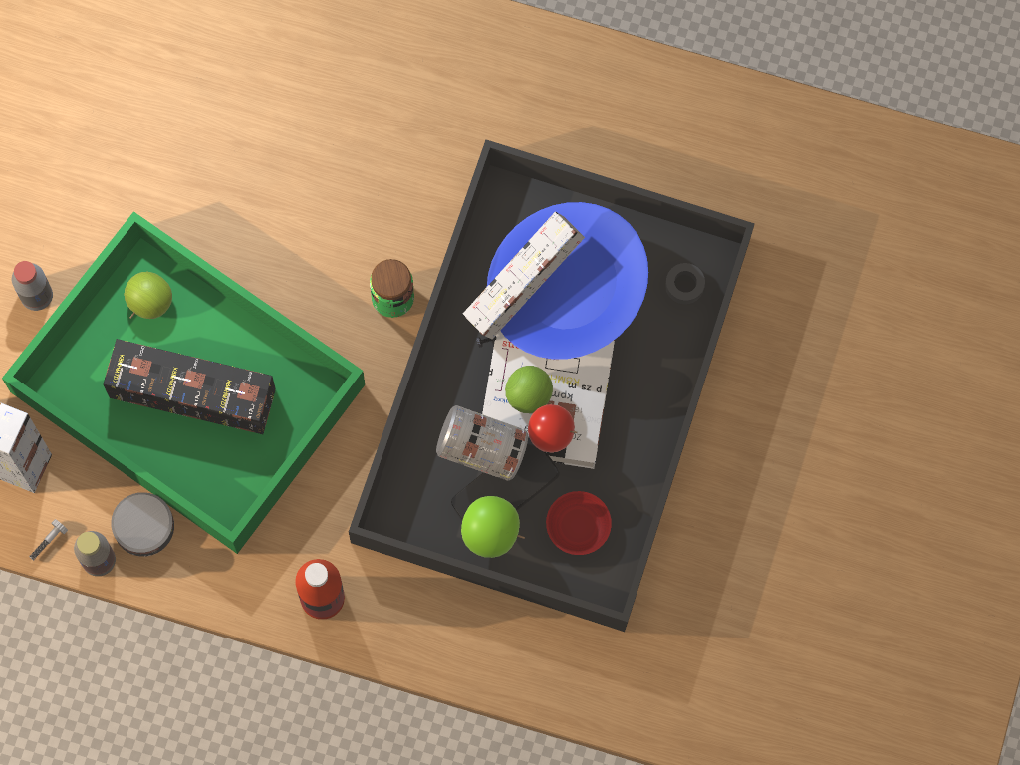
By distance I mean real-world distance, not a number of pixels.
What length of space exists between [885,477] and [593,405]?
0.423 metres

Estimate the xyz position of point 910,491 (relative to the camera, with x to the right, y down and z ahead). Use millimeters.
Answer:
(562, 153, 3948)

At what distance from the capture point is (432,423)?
155.98 inches

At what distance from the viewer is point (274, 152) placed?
4070mm

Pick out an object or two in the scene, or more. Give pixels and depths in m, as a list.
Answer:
- bottle (320, 589): 3.760 m
- bowl (578, 523): 3.922 m

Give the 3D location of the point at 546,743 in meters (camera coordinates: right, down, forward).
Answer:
(0.061, 0.607, 4.729)

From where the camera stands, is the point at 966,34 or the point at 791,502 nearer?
the point at 791,502

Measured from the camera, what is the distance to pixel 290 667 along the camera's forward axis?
475.7 cm

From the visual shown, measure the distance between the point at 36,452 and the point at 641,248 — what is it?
882mm

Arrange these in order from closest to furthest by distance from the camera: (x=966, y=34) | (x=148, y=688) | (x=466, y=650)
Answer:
1. (x=466, y=650)
2. (x=148, y=688)
3. (x=966, y=34)

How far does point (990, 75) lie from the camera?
16.607 ft

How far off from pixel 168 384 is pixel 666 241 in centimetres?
74.1

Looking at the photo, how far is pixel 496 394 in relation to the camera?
155.07 inches

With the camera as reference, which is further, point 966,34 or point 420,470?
point 966,34

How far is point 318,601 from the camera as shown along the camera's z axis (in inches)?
148.68

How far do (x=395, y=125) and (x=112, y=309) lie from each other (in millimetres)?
490

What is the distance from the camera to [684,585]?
3908 mm

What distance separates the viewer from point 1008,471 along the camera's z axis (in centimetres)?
395.7
